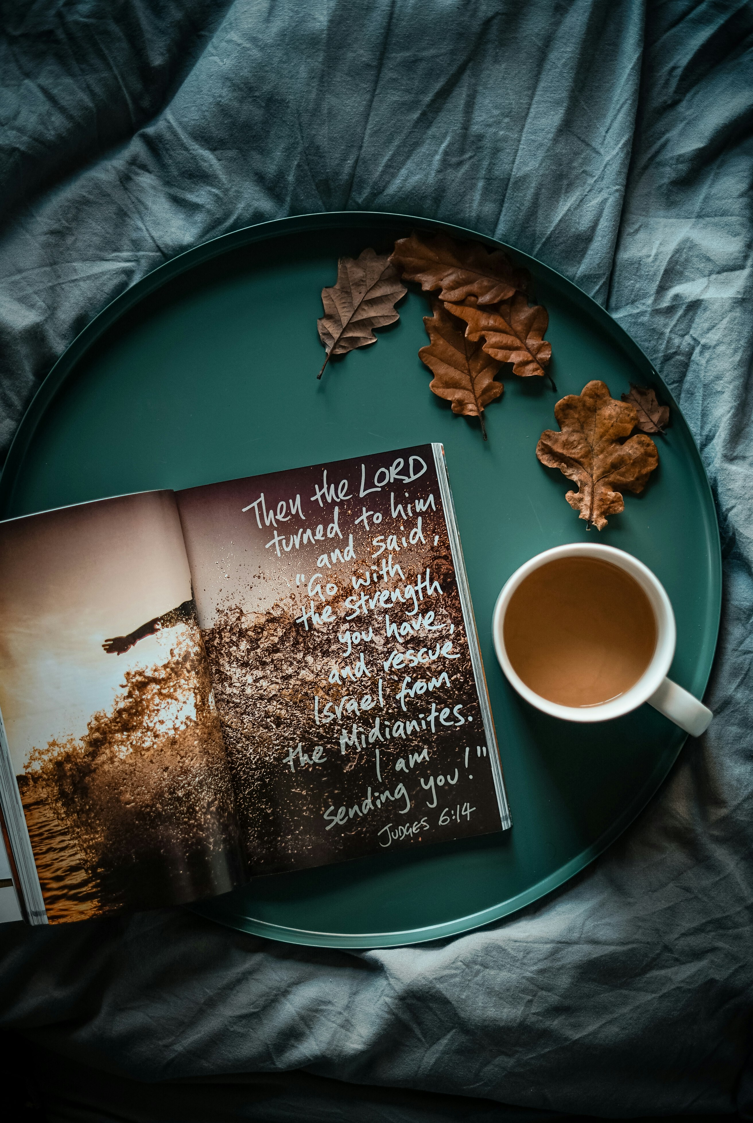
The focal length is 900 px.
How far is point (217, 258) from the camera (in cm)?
47.5
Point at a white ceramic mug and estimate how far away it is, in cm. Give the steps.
Location: (651, 675)
Edge pixels: (516, 569), (705, 727)
Size in the image = √((705 − 516)² + (727 − 569)²) = 246 px
Actual size ≈ 11.9 cm
Distance = focal length × actual size / size in the image = 900 × 11.9 / 246 = 43.5 cm
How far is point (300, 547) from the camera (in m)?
0.46
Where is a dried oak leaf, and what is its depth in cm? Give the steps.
Location: (598, 451)
Edge pixels: (584, 387), (605, 526)
Size in the image = √((605 − 584)² + (526 − 387)²) = 141 px
Actual size ≈ 7.3 cm
Distance = focal length × actual size / size in the image = 900 × 7.3 / 141 = 46.6 cm
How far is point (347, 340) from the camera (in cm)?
46.9
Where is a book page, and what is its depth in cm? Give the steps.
Location: (345, 660)
Edge pixels: (301, 468), (385, 849)
Size in the image = √((385 − 301)² + (849 − 468)²) = 390 px
Actual size ≈ 20.0 cm
Distance = focal length × actual size / size in the image = 900 × 20.0 / 390 = 46.2 cm
